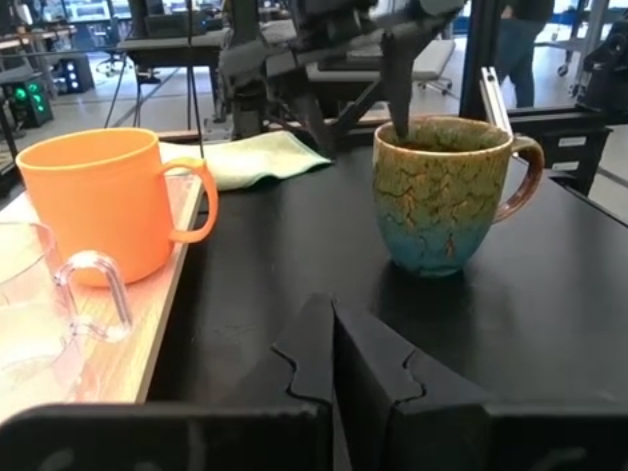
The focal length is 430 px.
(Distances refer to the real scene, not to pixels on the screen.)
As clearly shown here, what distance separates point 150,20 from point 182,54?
0.410ft

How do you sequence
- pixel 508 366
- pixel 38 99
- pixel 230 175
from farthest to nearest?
pixel 38 99
pixel 230 175
pixel 508 366

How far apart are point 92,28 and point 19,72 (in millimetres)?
1131

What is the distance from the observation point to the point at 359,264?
37.6 centimetres

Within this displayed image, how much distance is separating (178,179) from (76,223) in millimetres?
225

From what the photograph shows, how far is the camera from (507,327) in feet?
0.996

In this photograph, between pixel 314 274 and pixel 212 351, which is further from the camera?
pixel 314 274

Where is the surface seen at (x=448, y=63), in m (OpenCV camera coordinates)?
(0.231, -0.296, 0.757)

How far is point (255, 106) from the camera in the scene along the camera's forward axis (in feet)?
2.205

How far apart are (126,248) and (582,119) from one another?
691 millimetres

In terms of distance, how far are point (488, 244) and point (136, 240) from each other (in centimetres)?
29.8

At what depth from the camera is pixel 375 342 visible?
3.02 inches

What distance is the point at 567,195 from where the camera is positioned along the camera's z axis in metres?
0.468

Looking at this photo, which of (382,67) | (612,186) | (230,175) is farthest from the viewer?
(612,186)

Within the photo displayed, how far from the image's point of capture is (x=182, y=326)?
315 mm

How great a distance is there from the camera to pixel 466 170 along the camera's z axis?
0.970ft

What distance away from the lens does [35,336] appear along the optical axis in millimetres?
163

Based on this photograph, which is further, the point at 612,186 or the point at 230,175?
the point at 612,186

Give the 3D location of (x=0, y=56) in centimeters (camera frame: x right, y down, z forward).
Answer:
(-256.8, -146.5, 339.3)

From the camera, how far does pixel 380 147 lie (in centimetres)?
31.5

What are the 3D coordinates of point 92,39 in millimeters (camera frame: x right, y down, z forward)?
(-2295, -2032, 4355)

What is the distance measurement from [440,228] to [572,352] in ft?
0.375

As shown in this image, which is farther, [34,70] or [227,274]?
[34,70]
